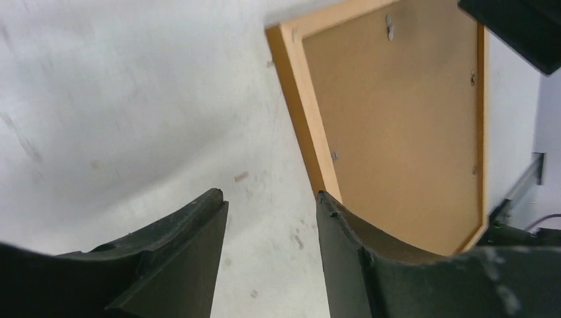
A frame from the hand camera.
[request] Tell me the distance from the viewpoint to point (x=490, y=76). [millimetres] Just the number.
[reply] 453
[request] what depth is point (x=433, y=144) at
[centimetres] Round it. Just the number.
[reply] 37
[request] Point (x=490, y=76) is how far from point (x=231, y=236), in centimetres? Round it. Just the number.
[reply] 48
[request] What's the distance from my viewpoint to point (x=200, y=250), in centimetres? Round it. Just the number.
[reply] 11
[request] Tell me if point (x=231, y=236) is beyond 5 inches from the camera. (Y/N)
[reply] Y.
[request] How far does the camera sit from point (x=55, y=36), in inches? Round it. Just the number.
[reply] 6
